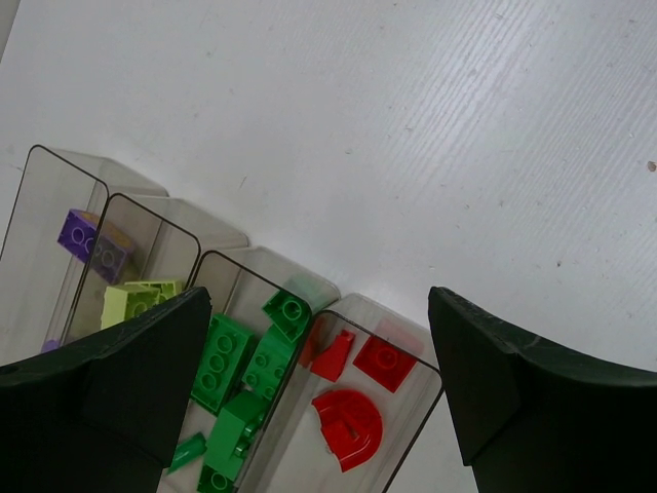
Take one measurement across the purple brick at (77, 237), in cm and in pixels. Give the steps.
Physical span: about 3.5 cm
Endpoints: (71, 253), (87, 213)
Span in pixels = sqrt((87 - 71)^2 + (253 - 213)^2) = 43 px
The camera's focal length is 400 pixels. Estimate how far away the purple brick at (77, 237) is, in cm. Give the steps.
Distance = focal length * physical span / span in pixels = 400 * 3.5 / 43 = 32.6 cm
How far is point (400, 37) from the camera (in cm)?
25.2
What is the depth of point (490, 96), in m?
0.239
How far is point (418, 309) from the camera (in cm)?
26.3
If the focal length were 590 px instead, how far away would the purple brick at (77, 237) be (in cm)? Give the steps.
Distance = focal length * physical span / span in pixels = 590 * 3.5 / 43 = 48.0 cm
